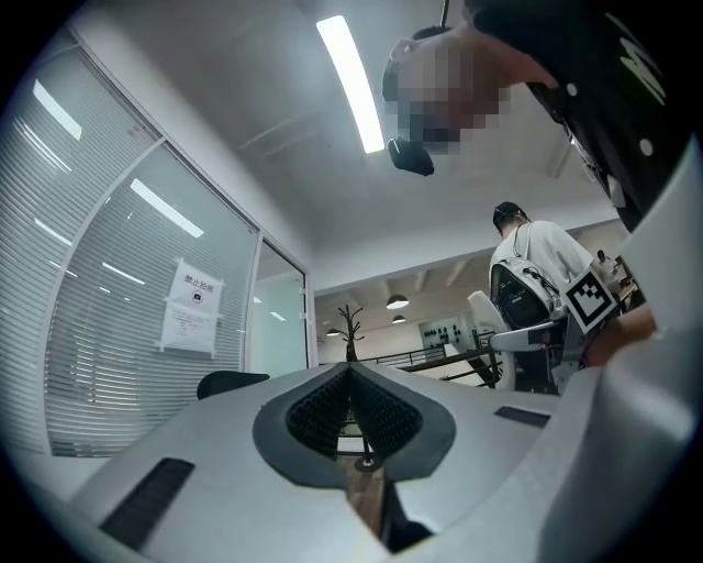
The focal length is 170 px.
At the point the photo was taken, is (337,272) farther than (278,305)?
Yes

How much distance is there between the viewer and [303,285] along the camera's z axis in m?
2.082

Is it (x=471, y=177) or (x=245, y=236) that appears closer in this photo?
(x=245, y=236)

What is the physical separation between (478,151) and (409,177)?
4.296 feet

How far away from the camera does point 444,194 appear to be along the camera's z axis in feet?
7.632

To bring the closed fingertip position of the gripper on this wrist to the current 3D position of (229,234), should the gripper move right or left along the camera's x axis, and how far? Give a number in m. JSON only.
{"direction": "left", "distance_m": 0.887}

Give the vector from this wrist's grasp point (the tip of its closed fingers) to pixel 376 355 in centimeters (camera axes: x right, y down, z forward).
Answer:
(84.8, 228.3, 484.5)

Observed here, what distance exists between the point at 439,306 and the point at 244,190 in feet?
18.147

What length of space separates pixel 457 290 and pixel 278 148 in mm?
5854

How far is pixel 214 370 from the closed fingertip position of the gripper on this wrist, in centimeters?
106.6

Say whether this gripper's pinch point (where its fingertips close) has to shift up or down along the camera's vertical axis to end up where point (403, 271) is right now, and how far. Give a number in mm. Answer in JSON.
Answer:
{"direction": "up", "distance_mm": 188}

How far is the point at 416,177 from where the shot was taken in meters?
2.322

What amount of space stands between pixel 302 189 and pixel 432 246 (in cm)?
203.6

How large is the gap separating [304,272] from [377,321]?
3657 millimetres

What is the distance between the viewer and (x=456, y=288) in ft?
16.314

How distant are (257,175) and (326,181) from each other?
3.579 ft

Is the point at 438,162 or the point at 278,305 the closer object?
the point at 278,305

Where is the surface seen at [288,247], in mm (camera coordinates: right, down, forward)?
(-696, -387, 1828)

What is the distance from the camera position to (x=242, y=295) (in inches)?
42.29

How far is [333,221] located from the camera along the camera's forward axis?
2682 millimetres

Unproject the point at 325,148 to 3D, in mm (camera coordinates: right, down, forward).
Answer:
(-304, -1736, 1829)

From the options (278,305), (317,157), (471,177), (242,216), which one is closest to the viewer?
(242,216)

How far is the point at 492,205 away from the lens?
6.558ft

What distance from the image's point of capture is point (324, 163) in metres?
2.006

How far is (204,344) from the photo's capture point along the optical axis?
705 mm

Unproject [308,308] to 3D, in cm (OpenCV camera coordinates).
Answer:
(-50.2, 32.9, 199.8)

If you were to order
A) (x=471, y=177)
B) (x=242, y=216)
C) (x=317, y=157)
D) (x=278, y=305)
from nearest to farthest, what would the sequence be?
(x=242, y=216)
(x=278, y=305)
(x=317, y=157)
(x=471, y=177)
